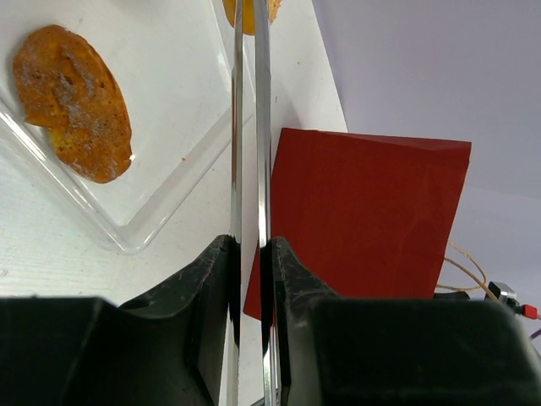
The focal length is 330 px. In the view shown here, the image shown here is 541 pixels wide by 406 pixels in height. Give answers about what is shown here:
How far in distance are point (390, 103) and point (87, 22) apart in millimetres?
621

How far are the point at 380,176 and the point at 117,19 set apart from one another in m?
0.35

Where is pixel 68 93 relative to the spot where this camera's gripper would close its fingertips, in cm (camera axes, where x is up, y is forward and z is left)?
(8.5, 4.8, 11.2)

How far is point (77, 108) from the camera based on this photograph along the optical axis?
0.20 metres

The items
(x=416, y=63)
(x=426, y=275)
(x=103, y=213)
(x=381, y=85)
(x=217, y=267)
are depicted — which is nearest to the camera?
(x=217, y=267)

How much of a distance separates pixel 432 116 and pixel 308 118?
0.933 ft

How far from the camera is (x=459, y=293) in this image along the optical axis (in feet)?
1.89

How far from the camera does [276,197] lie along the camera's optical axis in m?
0.53

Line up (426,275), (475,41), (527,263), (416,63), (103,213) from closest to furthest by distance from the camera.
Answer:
1. (103,213)
2. (426,275)
3. (475,41)
4. (416,63)
5. (527,263)

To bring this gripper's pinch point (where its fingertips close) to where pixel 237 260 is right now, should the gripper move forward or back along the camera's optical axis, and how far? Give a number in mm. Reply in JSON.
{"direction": "back", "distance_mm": 38}

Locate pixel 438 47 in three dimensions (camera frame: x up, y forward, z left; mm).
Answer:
(247, 512, -272)

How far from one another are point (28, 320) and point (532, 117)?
2.513 ft

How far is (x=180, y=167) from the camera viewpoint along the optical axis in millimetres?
341

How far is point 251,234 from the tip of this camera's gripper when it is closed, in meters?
0.36

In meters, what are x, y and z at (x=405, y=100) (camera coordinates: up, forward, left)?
(0.216, 0.672, -0.288)

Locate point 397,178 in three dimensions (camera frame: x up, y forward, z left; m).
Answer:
(0.037, 0.440, -0.178)

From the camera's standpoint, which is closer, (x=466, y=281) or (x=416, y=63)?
(x=416, y=63)

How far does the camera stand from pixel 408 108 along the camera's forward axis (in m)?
0.69

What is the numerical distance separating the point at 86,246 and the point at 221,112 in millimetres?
202

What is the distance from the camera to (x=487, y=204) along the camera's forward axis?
0.91 meters

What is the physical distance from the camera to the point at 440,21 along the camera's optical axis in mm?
467

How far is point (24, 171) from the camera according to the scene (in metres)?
0.21

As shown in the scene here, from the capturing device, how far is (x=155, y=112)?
295 mm

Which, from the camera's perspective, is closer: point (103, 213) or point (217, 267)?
point (217, 267)

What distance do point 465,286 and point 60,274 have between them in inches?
37.93

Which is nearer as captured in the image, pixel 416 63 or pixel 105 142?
pixel 105 142

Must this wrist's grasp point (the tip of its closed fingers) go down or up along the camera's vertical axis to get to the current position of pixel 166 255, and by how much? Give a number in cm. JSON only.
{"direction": "down", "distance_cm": 3.6}
